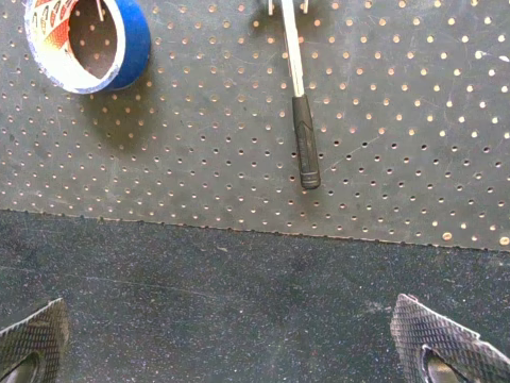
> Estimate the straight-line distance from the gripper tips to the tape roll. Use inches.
Around 13 inches
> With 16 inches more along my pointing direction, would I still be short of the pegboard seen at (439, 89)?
No
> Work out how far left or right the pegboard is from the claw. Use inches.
7 inches to the right
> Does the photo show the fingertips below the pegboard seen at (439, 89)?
Yes
